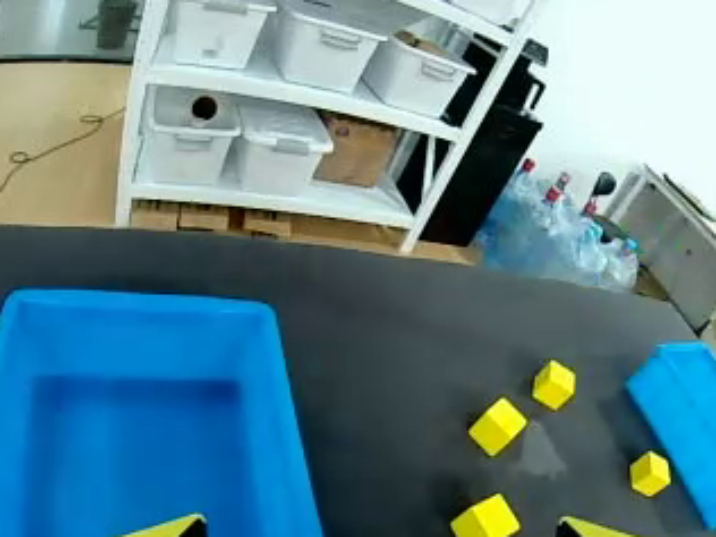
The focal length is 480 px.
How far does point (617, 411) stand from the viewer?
0.469 m

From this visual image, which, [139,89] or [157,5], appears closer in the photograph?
[157,5]

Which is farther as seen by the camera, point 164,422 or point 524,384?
point 524,384

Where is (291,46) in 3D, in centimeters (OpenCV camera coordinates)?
(-20.5, -68.4, 133.9)

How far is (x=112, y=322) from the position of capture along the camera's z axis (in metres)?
0.260

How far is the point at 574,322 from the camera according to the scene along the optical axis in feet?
1.906

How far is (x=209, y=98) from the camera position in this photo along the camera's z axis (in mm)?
1332

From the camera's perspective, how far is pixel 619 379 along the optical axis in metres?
0.525

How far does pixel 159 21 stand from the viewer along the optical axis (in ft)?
3.688

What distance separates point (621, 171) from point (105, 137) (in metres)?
2.676

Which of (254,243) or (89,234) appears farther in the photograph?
(254,243)

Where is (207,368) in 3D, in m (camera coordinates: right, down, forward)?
(-0.103, 0.065, 0.309)

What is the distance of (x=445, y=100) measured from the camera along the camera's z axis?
1569 mm

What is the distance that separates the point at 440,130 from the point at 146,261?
1404 mm

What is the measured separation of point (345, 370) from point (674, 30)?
265.9cm

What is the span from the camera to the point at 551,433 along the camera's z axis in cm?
40.3

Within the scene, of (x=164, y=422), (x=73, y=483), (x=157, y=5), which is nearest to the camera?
(x=73, y=483)

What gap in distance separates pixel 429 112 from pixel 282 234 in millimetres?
672

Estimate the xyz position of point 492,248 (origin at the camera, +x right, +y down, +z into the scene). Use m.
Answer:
(0.608, -0.103, 2.115)

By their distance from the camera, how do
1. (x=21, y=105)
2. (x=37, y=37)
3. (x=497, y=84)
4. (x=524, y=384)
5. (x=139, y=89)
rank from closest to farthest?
(x=524, y=384) → (x=139, y=89) → (x=497, y=84) → (x=21, y=105) → (x=37, y=37)

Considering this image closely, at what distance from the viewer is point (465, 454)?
0.350 m

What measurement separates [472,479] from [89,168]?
5.785 ft

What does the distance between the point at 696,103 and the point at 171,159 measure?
2779mm
